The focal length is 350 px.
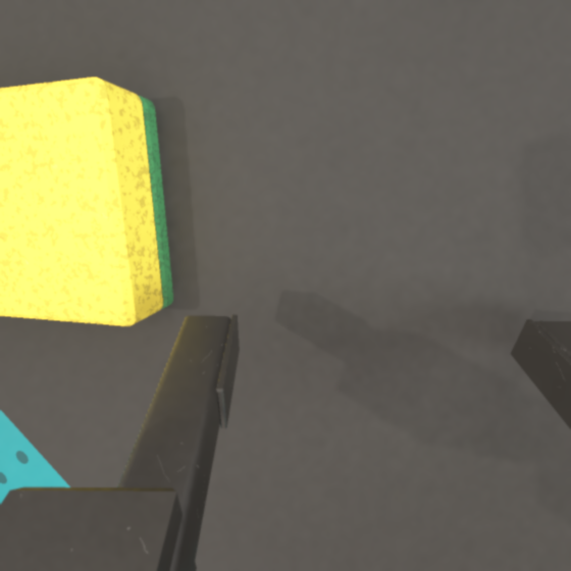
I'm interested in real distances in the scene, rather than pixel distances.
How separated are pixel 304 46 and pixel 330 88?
0.56 inches

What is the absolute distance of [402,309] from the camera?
4.47 inches

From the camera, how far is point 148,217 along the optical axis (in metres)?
0.12

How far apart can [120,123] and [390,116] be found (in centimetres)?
7.8

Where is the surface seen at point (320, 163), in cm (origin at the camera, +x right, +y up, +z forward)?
(1.1, 3.8, 10.9)

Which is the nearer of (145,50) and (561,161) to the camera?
(561,161)

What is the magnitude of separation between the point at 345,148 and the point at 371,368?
73 millimetres

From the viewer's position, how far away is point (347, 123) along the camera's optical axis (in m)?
0.10

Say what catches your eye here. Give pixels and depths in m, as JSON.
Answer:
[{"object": "sponge", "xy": [81, 205], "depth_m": 0.104}]

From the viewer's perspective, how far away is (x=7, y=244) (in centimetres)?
11.5

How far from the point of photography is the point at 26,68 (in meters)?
0.13

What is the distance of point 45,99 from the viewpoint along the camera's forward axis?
99mm

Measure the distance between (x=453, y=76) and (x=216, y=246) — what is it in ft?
0.29

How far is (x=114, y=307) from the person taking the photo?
0.362 ft

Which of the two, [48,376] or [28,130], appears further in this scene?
[48,376]

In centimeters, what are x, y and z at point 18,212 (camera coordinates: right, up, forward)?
(-8.5, 2.3, 11.0)

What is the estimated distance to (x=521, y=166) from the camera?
9.6 centimetres

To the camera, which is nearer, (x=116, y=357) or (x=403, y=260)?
(x=403, y=260)
